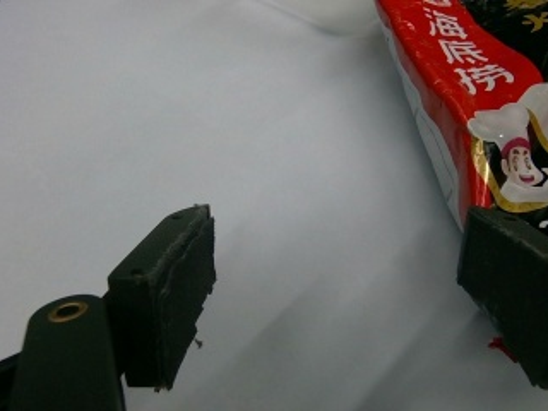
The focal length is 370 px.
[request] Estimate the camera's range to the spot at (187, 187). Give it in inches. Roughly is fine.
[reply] 7 in
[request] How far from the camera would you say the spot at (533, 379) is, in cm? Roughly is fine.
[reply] 7 cm
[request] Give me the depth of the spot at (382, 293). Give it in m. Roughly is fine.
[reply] 0.13 m
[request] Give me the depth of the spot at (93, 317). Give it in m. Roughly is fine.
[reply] 0.07 m
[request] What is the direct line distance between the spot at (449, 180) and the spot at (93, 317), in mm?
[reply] 115 mm
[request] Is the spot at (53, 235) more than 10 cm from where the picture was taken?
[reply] yep
